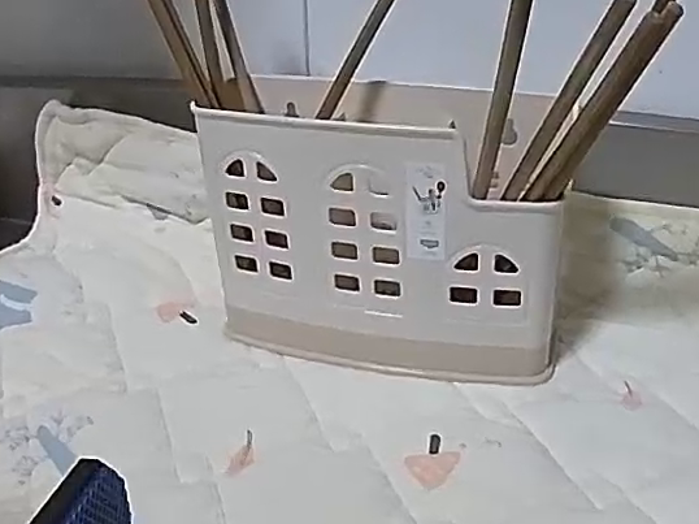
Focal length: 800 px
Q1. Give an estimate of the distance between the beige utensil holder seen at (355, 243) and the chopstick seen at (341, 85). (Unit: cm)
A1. Roughly 8.3 cm in a straight line.

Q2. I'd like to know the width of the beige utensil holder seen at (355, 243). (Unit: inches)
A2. Approximately 7.3 in.

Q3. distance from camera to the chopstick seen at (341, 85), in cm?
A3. I'd say 41.0 cm.

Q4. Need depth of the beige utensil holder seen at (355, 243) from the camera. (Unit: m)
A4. Somewhere near 0.404 m.

